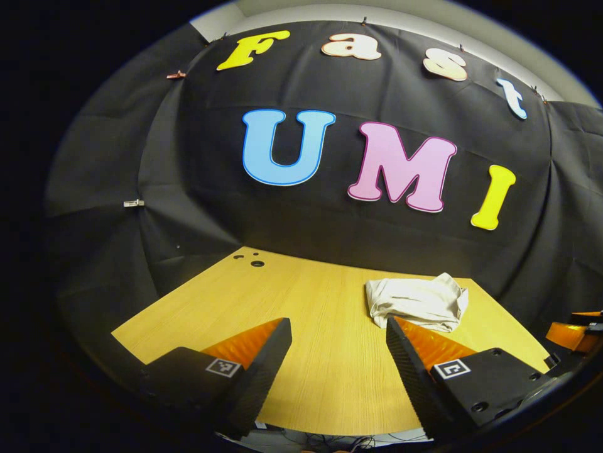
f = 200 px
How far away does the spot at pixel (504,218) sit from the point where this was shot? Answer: The camera sees the spot at pixel (504,218) at a depth of 50.4cm.
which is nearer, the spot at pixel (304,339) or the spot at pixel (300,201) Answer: From the camera's viewpoint, the closer of the spot at pixel (304,339) and the spot at pixel (300,201) is the spot at pixel (304,339).
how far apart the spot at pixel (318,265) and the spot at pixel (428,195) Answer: The distance separating the spot at pixel (318,265) and the spot at pixel (428,195) is roughly 51.5cm.
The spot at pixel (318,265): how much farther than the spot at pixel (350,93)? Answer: The depth gap between the spot at pixel (350,93) and the farther spot at pixel (318,265) is 26.5cm.
